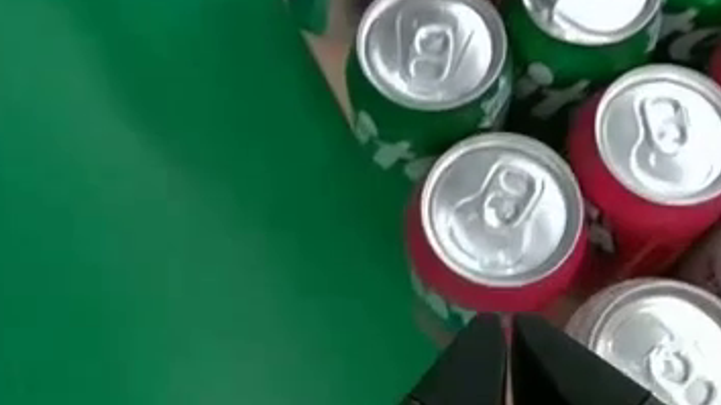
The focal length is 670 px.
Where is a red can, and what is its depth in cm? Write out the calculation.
Pixel: (656, 135)
Opposite edges: (646, 66), (672, 261)
Span in the image = sqrt((672 - 646)**2 + (261 - 66)**2) = 197 px
Actual span ~ 7.3 cm
Distance = focal length * actual span / span in the image = 670 * 7.3 / 197 = 24.8 cm
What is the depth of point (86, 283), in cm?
37.2
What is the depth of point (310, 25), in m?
0.369
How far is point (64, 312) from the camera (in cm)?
36.6
